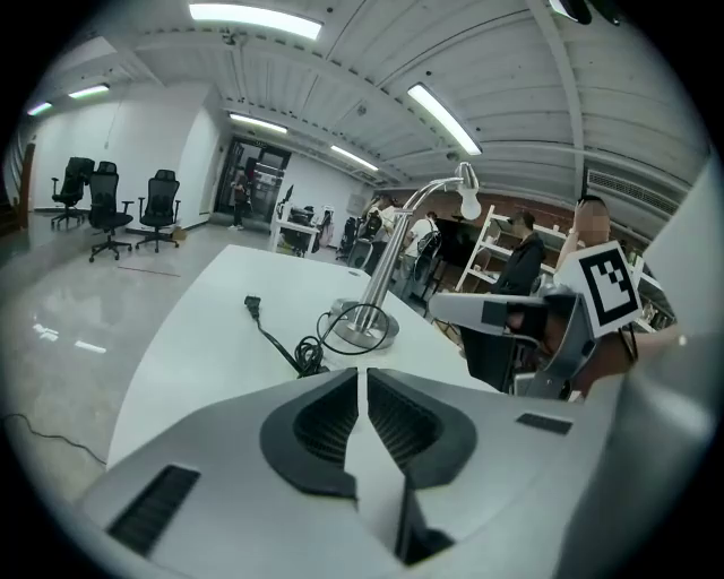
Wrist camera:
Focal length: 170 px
What's the distance to the spot at (x=214, y=345) from the camera position? Roughly 17.5 cm.
The spot at (x=215, y=213) or the plug at (x=251, y=302), which one's closer? Closer: the plug at (x=251, y=302)
What is the distance between the camera and the spot at (x=319, y=368)? The spot at (x=319, y=368) sits about 19.0 cm away.
The spot at (x=395, y=400) — depth? Maybe 7.8 cm.
Out of the spot at (x=268, y=321) and the spot at (x=273, y=373), which is closer in? The spot at (x=273, y=373).
